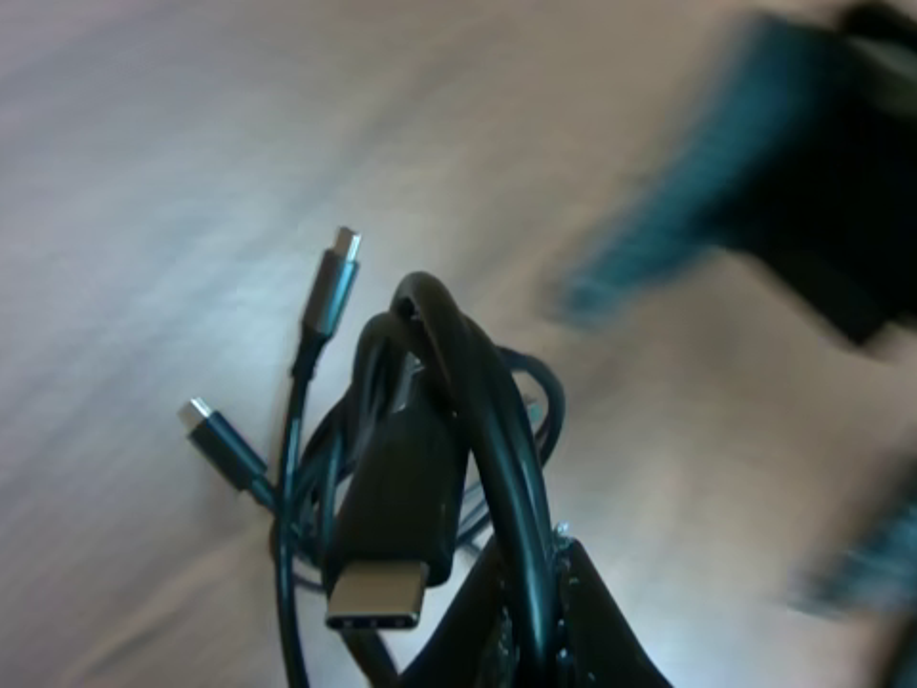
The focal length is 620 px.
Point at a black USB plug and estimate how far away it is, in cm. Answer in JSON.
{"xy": [218, 440], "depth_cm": 28.3}
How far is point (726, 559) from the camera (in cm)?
38.8
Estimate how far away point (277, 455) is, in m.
0.294
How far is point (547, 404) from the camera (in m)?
0.353
